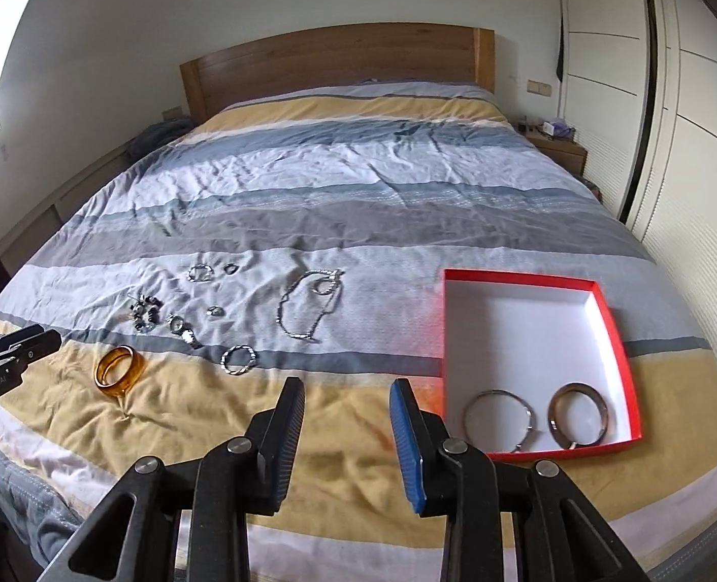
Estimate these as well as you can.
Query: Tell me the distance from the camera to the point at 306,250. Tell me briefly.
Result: Estimated at 458 mm.
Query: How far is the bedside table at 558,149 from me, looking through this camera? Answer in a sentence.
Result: I'd estimate 1302 mm.
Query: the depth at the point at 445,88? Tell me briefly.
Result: Somewhere near 1265 mm.
